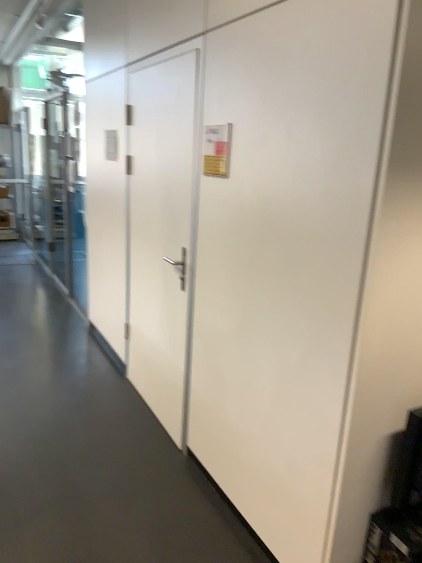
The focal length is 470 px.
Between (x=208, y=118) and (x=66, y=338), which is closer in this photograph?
(x=208, y=118)

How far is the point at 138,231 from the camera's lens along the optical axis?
3018mm

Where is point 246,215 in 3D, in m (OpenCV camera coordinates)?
(0.14, -0.24, 1.88)

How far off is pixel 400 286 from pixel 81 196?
2.98m

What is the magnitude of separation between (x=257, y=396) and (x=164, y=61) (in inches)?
69.3

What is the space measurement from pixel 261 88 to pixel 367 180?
0.65m

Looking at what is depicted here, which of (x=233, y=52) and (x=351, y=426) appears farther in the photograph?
(x=233, y=52)

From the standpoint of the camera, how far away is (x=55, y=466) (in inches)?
94.3

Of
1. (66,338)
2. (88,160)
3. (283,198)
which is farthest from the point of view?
(66,338)

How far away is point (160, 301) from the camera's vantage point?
270 centimetres

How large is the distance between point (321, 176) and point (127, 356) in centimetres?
233

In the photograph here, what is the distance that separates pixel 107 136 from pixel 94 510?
2667mm

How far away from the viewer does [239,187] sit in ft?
6.25

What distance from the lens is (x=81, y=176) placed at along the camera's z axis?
3711 millimetres

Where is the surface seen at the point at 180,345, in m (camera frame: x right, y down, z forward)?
(-0.16, 0.37, 2.50)

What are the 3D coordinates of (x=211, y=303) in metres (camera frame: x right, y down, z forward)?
(0.00, 0.13, 2.18)

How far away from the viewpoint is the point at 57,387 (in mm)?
3166

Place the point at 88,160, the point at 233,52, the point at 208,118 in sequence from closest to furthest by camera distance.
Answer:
the point at 233,52 → the point at 208,118 → the point at 88,160

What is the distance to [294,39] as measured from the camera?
150 centimetres

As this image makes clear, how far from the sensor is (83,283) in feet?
13.4

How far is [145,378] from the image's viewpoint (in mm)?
3033

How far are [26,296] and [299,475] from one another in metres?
4.05

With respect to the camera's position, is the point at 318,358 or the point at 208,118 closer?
the point at 318,358
